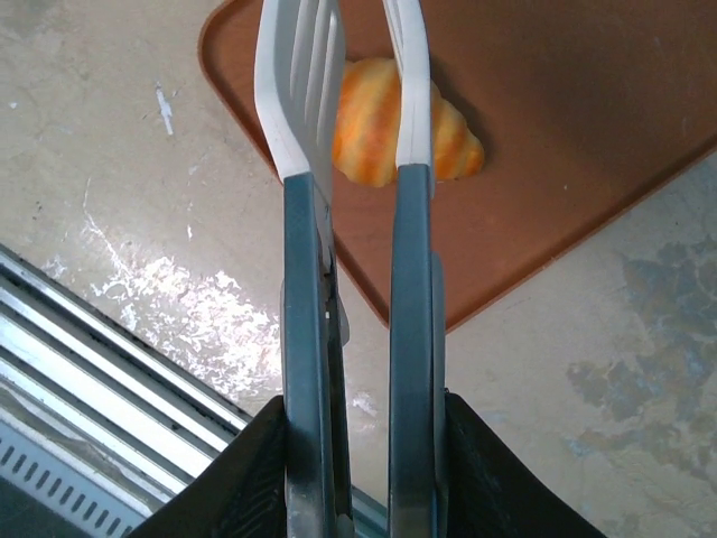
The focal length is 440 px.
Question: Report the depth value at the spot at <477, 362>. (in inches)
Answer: 12.6 in

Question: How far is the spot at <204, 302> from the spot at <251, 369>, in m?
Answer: 0.061 m

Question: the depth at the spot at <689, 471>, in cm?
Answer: 32.3 cm

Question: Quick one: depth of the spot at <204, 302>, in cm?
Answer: 32.2 cm

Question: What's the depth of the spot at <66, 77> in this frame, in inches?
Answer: 12.2 in

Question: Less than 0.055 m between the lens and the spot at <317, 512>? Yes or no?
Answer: No

